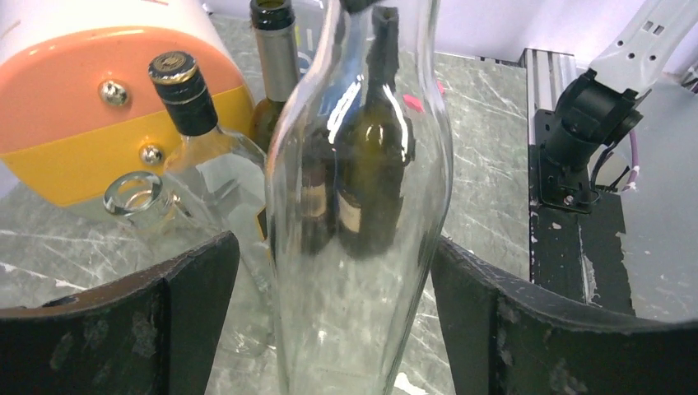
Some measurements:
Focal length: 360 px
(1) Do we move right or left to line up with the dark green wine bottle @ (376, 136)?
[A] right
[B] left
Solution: A
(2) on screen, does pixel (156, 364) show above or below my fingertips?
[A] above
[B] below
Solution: B
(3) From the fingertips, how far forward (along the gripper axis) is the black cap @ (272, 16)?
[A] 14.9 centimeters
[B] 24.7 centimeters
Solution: A
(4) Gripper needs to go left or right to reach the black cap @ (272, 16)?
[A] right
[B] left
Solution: B
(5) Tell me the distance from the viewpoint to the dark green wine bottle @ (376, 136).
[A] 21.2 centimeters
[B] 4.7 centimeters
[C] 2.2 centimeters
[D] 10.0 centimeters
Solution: D
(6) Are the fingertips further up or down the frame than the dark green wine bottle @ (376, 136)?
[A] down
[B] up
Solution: A
